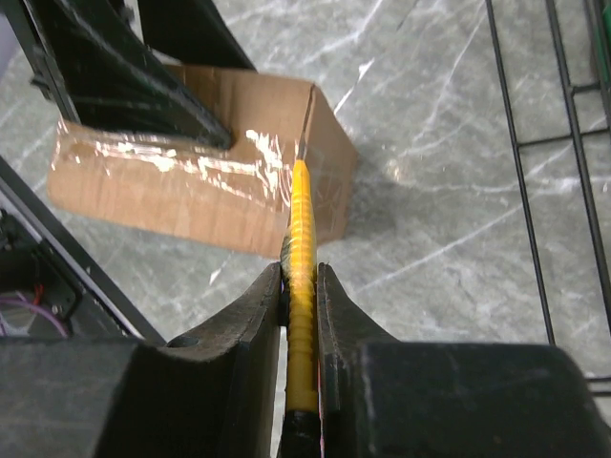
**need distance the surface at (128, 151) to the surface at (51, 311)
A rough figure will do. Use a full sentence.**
A straight line from the surface at (128, 151) to the surface at (51, 311) would be 18 in long.

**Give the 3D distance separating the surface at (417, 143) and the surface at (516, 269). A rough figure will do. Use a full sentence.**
In the real scene, the surface at (417, 143) and the surface at (516, 269) are separated by 6 in, point to point.

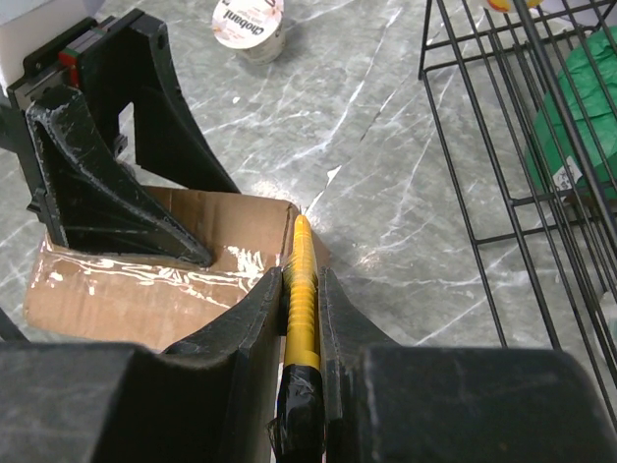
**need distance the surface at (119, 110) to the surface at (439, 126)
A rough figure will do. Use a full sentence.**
A straight line from the surface at (119, 110) to the surface at (439, 126) would be 13 in long.

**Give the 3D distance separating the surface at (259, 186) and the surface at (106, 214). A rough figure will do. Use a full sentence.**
In the real scene, the surface at (259, 186) and the surface at (106, 214) are separated by 11 in, point to point.

